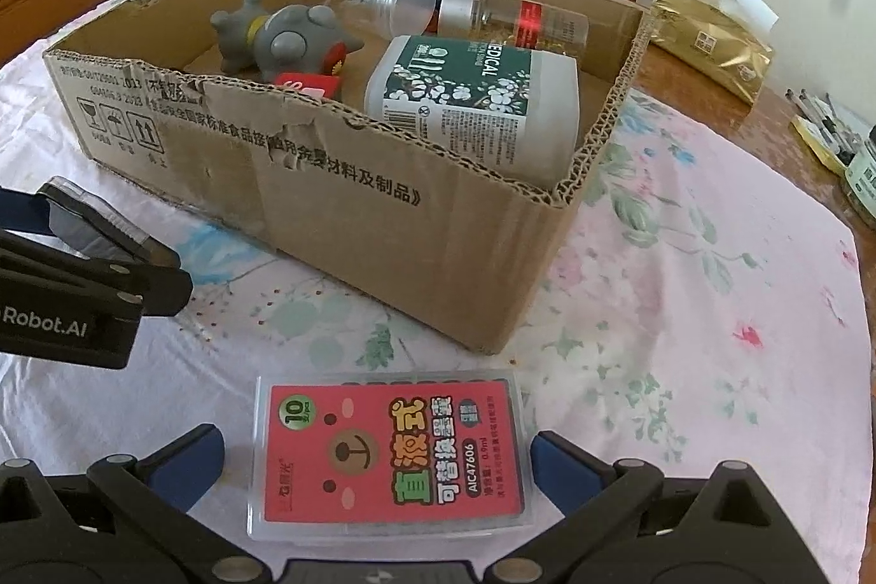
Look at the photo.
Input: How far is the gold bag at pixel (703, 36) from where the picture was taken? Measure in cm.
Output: about 30.4 cm
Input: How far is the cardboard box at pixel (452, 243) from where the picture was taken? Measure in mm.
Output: about 128 mm
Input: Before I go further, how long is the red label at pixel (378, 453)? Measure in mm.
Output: about 75 mm
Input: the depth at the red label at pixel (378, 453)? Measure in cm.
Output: about 13.6 cm
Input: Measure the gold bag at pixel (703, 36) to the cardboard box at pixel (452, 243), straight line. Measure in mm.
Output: about 416 mm
